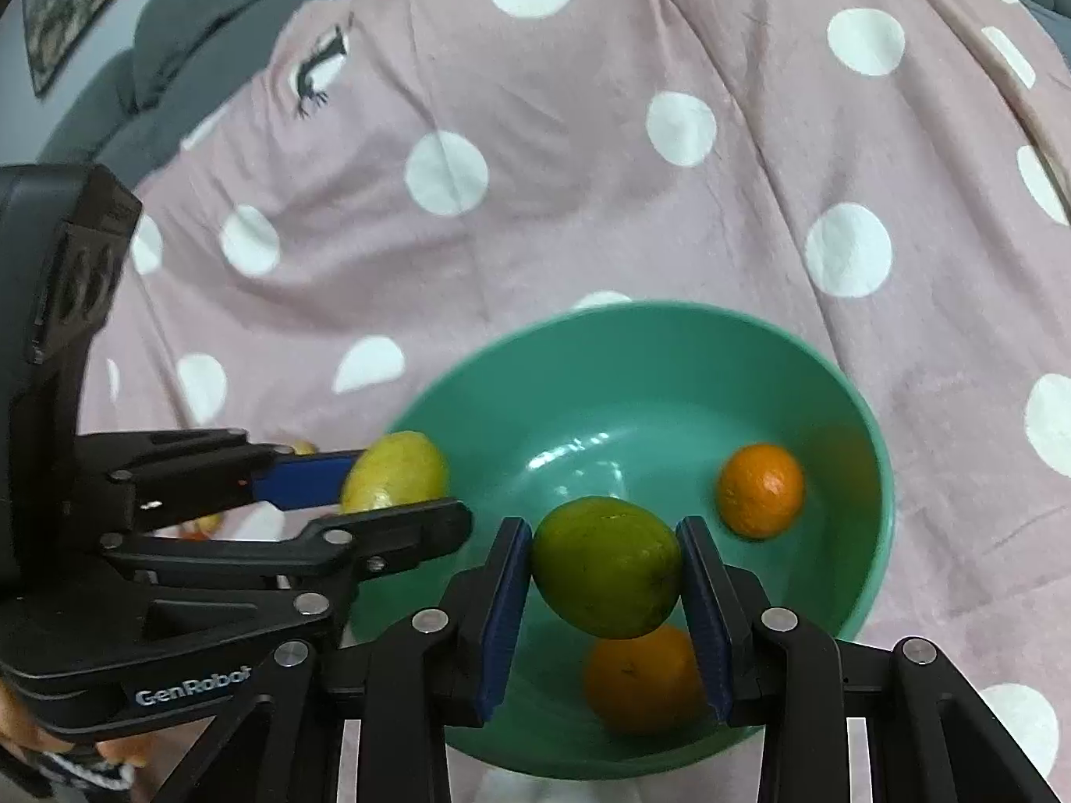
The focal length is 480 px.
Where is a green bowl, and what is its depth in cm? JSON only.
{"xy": [626, 401], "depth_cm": 26.5}
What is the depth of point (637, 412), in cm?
26.4
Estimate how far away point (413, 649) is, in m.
0.068
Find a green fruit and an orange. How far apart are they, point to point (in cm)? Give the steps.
Green fruit: pixel (604, 559), depth: about 10.0 cm
Orange: pixel (760, 489), depth: about 19.2 cm
Offset across the image: about 6.6 cm
Depth offset = 19.2 - 10.0 = 9.2 cm
Distance = sqrt(offset across the image^2 + depth offset^2) = sqrt(6.6^2 + 9.2^2) = 11.3 cm
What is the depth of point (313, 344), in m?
0.389
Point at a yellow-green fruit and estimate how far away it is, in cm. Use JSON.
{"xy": [401, 468], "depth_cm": 13.8}
